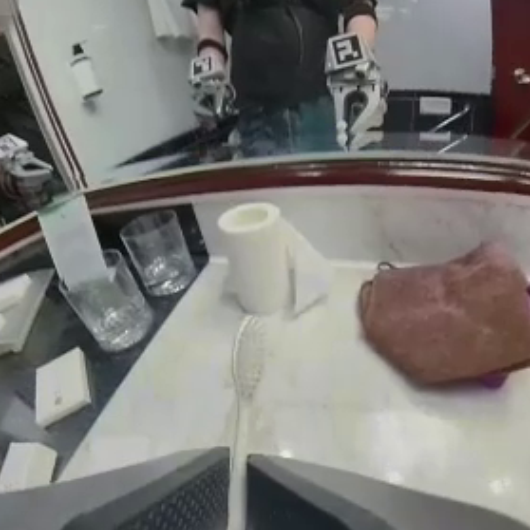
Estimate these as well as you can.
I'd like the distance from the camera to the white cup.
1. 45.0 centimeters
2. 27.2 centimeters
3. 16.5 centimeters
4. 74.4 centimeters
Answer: 2
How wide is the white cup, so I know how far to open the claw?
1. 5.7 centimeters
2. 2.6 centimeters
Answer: 1
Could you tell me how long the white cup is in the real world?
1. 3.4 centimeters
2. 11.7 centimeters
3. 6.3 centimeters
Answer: 2
